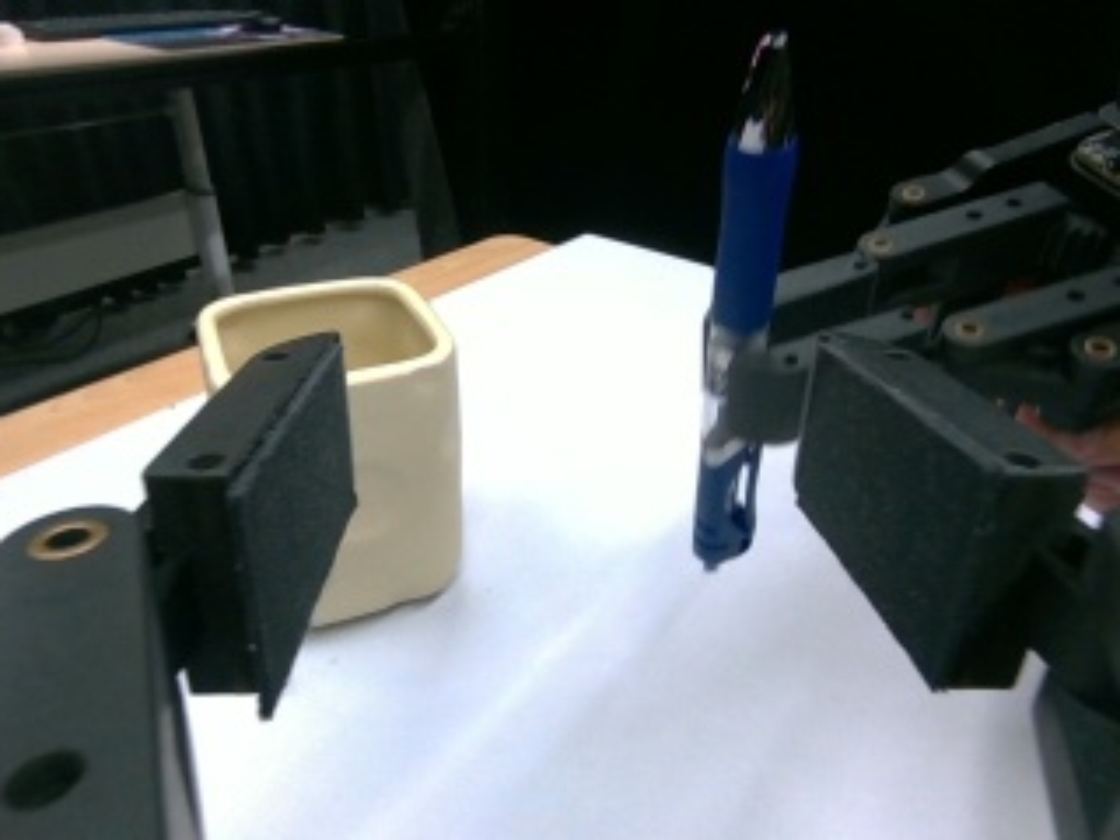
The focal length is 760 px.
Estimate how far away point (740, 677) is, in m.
0.272
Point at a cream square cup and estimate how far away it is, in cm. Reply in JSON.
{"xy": [397, 554], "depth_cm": 27.9}
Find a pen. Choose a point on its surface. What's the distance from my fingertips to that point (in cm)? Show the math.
Where the fingertips would meet: at (592, 434), depth ≈ 11.2 cm
Pen: at (757, 166), depth ≈ 12.9 cm
Ahead = object depth - fingertip depth = 12.9 - 11.2 = 1.7 cm
Right of the fingertips ≈ 3.0 cm
Down from the fingertips ≈ -4.5 cm
Total distance = √(ahead² + right² + down²) = √(1.7² + 3.0² + (-4.5)²) = 5.7 cm
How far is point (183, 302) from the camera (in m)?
2.111
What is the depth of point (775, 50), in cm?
11.8
